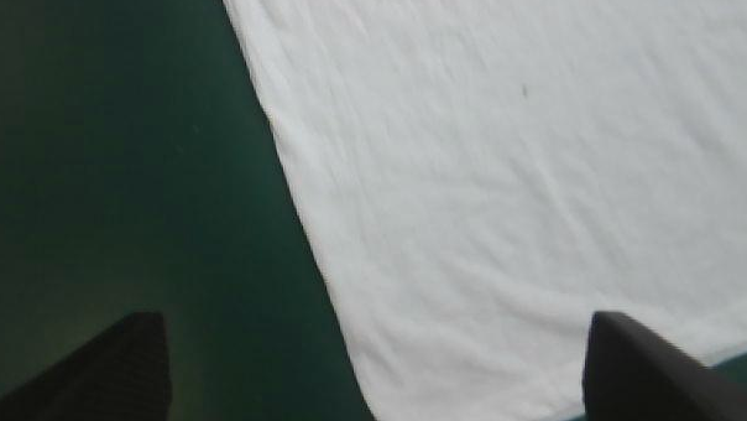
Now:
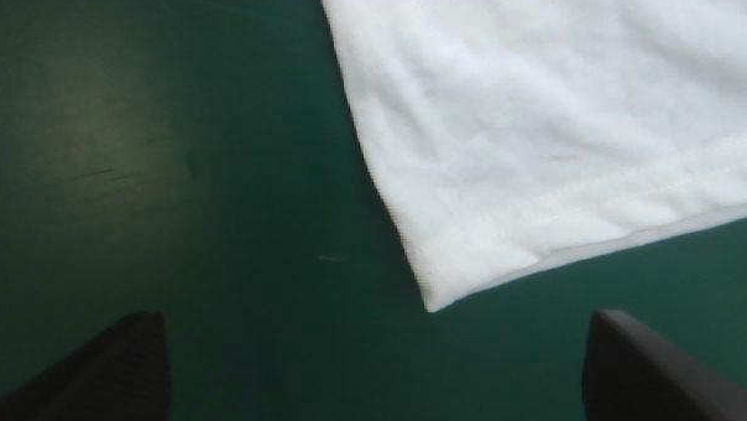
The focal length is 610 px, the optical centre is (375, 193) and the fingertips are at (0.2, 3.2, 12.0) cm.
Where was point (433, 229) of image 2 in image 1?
out of view
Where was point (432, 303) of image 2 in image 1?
out of view
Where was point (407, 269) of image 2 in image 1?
out of view
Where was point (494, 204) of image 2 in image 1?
[442, 412]
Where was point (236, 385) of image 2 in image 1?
out of view
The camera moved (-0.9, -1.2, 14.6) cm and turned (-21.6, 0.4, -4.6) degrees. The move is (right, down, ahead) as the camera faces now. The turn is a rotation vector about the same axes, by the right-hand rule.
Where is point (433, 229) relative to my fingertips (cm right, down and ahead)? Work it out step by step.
In image 1: out of view, so can't triangulate
Estimated depth ~ 18.2 cm
Right of the camera = (x - centre x) * depth / focal length = (433 - 375) * 18.2 / 610 = 1.7 cm
Down from the camera = (y - centre y) * depth / focal length = (229 - 193) * 18.2 / 610 = 1.1 cm
Offset = (right, down, depth) - fingertips = (1.7, 1.1, 18.2) - (0.2, 3.2, 12.0) = (1.5, -2.1, 6.2) cm
Between the fingers? no
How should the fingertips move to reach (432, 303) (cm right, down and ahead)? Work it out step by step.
In image 1: out of view, so can't triangulate
Estimated depth ~ 18.6 cm
Right of the camera = (x - centre x) * depth / focal length = (432 - 375) * 18.6 / 610 = 1.7 cm
Down from the camera = (y - centre y) * depth / focal length = (303 - 193) * 18.6 / 610 = 3.4 cm
Offset = (right, down, depth) - fingertips = (1.7, 3.4, 18.6) - (0.2, 3.2, 12.0) = (1.5, 0.2, 6.6) cm
Between the fingers? no
